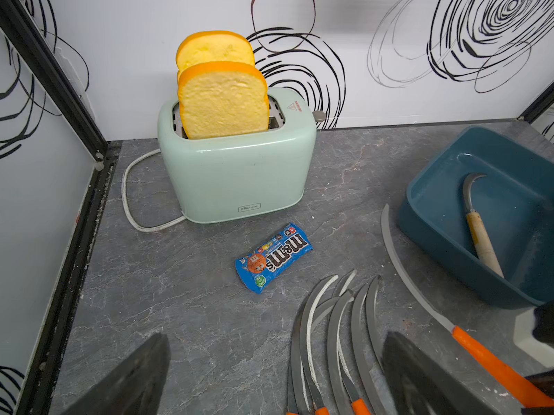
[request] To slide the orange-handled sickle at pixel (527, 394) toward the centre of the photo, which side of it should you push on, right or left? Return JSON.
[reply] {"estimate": "right"}
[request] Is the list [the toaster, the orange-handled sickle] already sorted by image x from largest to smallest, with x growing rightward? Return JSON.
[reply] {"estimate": "no"}
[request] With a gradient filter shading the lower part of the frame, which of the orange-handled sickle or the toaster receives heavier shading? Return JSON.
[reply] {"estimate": "the orange-handled sickle"}
